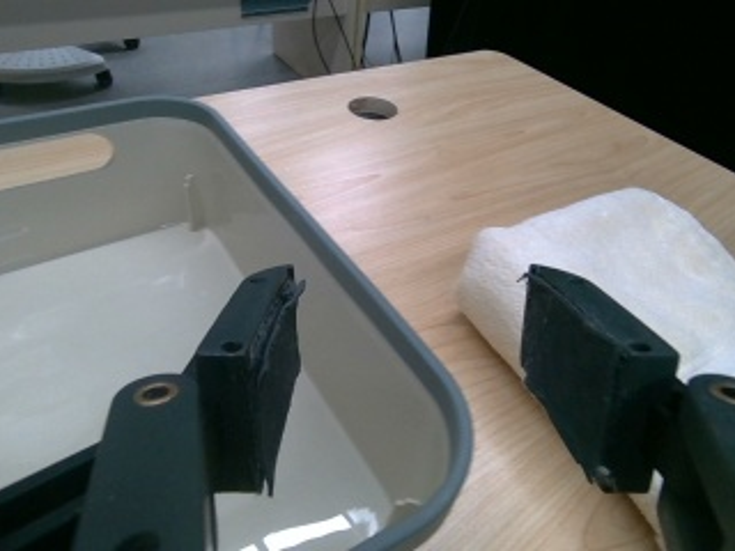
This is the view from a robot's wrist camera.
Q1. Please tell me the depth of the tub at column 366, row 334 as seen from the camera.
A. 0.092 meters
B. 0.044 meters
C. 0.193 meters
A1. C.

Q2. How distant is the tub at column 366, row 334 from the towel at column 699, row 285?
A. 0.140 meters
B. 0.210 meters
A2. B.

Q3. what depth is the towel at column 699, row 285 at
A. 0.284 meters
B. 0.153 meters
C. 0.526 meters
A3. A.

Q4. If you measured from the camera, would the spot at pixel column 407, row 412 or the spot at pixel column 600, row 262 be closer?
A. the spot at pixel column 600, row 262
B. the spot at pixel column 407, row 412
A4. B.

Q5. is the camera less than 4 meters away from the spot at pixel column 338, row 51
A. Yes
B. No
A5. A.

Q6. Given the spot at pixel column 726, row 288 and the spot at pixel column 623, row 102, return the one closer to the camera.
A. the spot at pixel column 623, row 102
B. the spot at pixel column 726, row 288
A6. B.

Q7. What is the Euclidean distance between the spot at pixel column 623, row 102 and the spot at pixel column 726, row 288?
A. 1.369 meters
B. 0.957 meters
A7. B.

